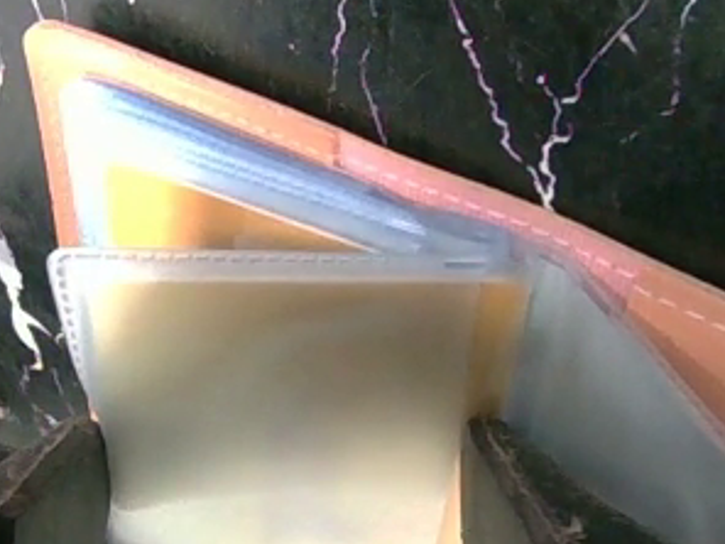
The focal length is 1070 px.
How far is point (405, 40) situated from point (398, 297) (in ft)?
0.102

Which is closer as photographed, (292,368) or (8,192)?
(292,368)

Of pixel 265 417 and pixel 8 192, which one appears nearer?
pixel 265 417

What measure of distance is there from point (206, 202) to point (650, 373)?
6.4 cm

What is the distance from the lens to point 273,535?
0.498 feet

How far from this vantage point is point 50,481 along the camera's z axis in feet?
0.372

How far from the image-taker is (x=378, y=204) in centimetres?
13.7

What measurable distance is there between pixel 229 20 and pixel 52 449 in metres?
0.062

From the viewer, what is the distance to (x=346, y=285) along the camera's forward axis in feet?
0.422

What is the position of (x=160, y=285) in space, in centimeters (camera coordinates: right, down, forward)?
(-2.4, 0.2, 12.7)

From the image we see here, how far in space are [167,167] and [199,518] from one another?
0.050m

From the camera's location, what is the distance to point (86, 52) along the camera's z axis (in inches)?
6.54

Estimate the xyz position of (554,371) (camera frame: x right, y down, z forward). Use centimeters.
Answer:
(2.4, 1.2, 13.3)

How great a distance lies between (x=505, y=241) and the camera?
0.131 m

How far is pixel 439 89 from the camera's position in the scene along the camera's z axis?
130 mm

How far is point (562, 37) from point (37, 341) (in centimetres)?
15.4

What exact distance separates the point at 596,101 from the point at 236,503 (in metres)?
0.073

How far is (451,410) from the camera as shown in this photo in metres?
0.140

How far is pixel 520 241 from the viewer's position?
0.130 metres

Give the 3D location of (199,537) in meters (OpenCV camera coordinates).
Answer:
(-0.024, 0.038, 0.151)
